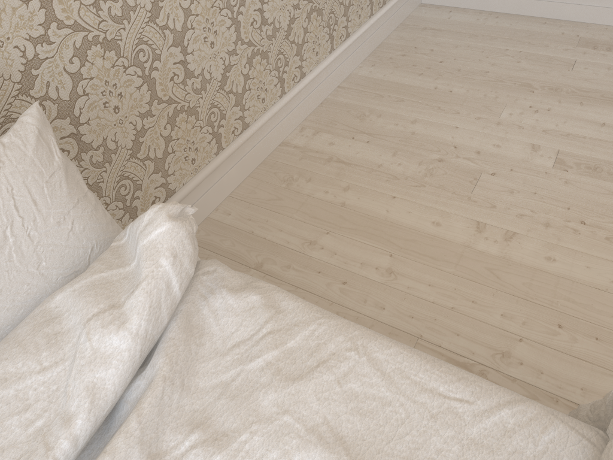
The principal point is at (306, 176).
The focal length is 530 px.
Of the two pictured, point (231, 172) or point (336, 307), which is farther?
point (231, 172)

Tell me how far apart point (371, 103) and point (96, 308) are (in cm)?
158

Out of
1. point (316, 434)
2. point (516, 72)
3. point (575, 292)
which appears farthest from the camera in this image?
point (516, 72)

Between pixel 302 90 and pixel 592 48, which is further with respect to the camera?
pixel 592 48

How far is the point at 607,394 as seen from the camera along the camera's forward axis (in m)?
0.73

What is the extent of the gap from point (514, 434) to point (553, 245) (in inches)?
37.6

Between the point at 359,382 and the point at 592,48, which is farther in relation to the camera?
the point at 592,48

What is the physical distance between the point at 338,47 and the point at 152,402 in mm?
1768

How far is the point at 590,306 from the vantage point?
1.30 metres

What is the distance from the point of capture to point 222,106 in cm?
162

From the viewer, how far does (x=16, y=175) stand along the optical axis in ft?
2.52

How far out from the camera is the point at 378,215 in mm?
1614

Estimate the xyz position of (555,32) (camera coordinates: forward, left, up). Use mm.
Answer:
(2443, -1153, 669)

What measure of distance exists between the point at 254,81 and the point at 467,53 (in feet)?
3.66

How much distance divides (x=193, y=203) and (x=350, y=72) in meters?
1.04

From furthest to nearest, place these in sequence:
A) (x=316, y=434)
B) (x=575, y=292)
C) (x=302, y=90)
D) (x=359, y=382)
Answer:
(x=302, y=90) → (x=575, y=292) → (x=359, y=382) → (x=316, y=434)

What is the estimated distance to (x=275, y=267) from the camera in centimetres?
149

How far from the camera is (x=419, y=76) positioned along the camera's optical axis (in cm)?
225

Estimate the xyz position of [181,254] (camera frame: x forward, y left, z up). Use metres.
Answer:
(0.73, 0.17, -0.11)

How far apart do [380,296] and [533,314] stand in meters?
0.37

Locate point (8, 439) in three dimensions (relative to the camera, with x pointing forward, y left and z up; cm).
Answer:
(61, 34, -30)

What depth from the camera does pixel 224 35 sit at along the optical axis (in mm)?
1545

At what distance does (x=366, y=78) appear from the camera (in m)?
2.27
